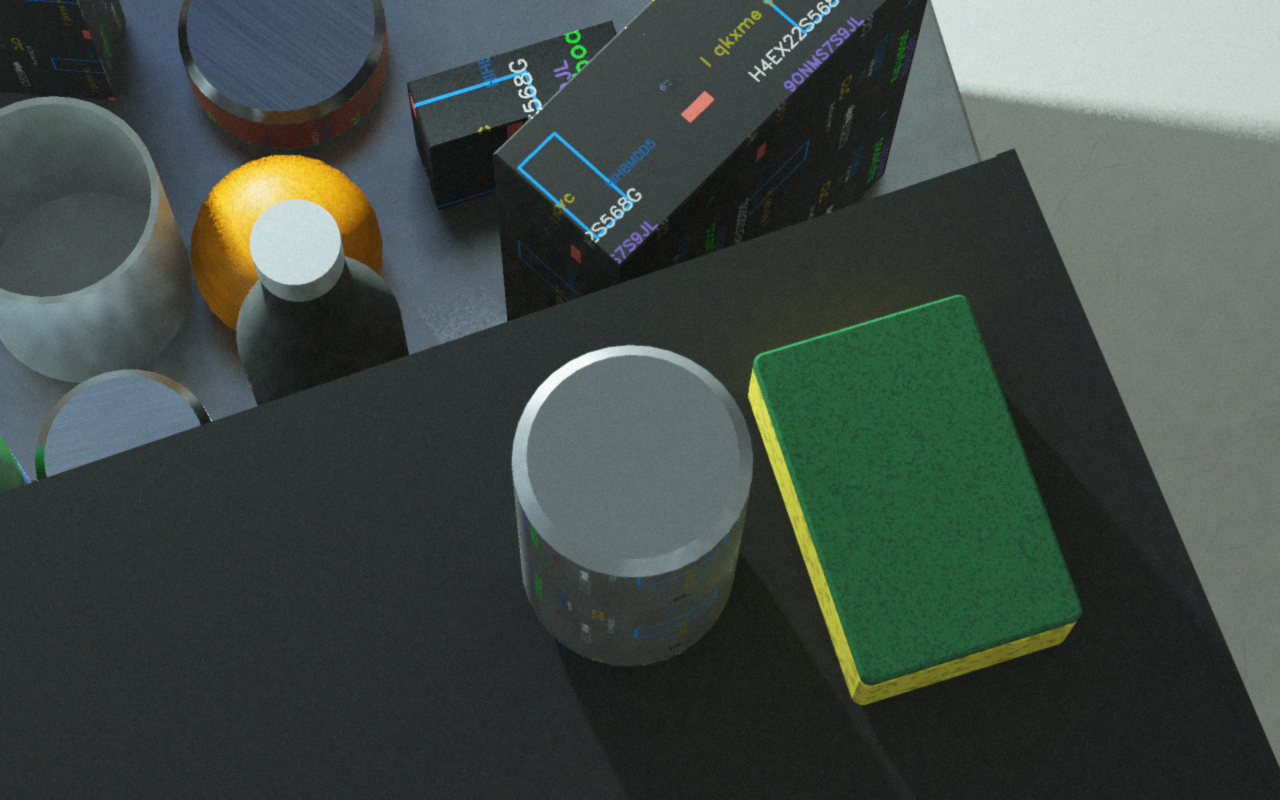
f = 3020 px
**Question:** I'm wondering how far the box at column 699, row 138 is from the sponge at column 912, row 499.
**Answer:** 0.180 m.

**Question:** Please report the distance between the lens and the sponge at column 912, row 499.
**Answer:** 0.908 m.

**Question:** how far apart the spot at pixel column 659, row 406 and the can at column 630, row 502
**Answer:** 0.028 m.

